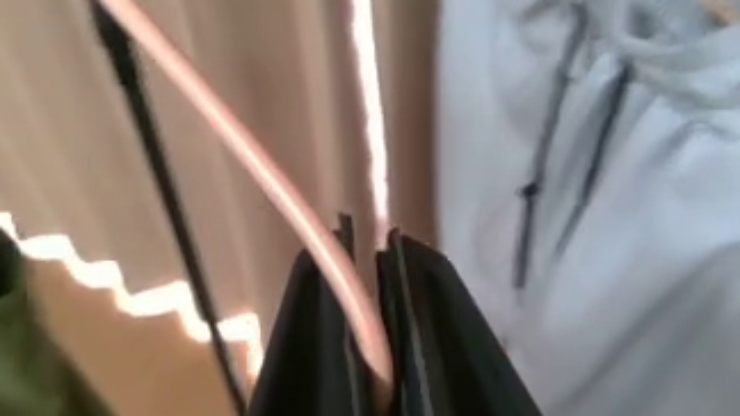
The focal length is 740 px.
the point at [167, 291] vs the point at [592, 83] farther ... the point at [167, 291]
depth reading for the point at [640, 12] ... 364 millimetres
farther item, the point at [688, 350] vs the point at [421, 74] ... the point at [421, 74]
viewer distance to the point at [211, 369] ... 1357 millimetres
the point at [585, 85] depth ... 398 millimetres
